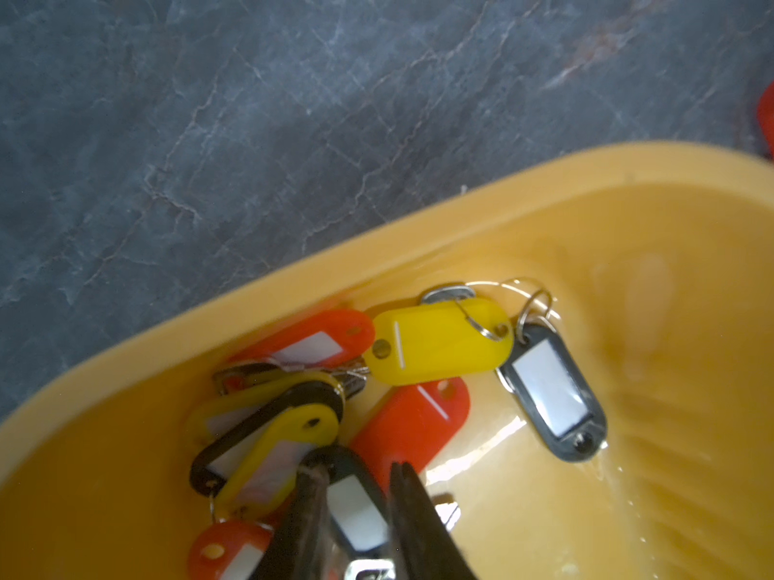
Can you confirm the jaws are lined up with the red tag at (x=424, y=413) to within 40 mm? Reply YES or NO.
YES
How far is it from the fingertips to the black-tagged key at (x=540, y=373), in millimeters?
65 mm
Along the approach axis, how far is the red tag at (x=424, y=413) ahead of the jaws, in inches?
0.5 in
